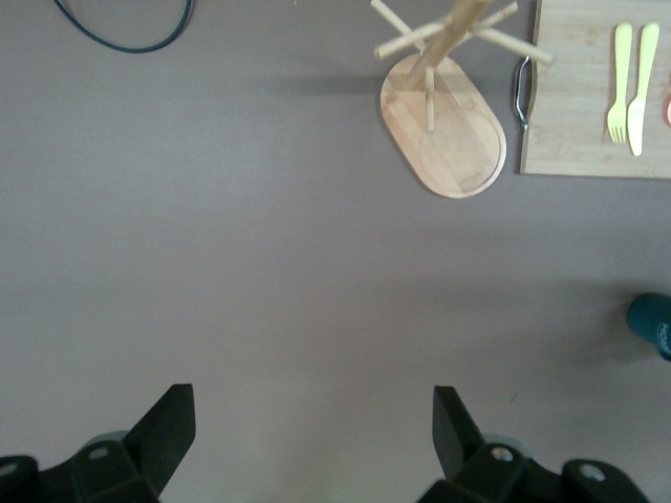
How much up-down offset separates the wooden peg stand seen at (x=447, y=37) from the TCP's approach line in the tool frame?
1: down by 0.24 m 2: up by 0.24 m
2: up by 0.24 m
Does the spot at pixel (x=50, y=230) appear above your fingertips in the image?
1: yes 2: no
1: yes
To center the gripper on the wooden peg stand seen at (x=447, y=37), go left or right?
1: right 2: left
1: right
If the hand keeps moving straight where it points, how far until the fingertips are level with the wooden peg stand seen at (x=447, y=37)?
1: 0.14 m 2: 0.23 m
2: 0.23 m
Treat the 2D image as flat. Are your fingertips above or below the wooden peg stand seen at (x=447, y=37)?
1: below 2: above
1: below
